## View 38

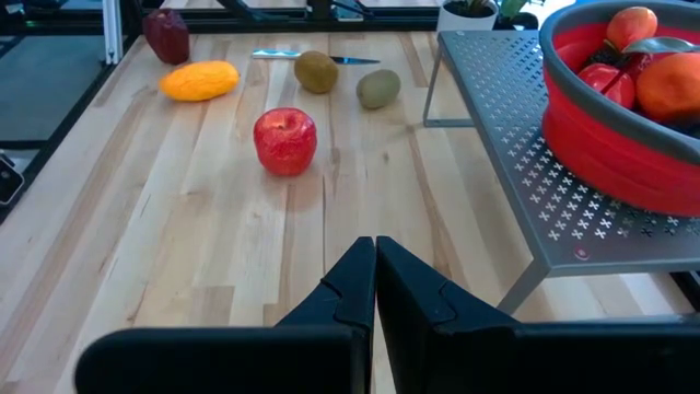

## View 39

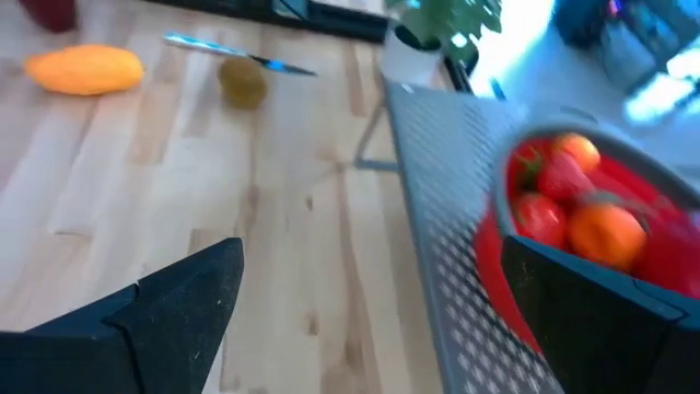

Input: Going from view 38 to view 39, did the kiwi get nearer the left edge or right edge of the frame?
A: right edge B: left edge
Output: B
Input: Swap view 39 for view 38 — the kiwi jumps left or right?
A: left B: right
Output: B
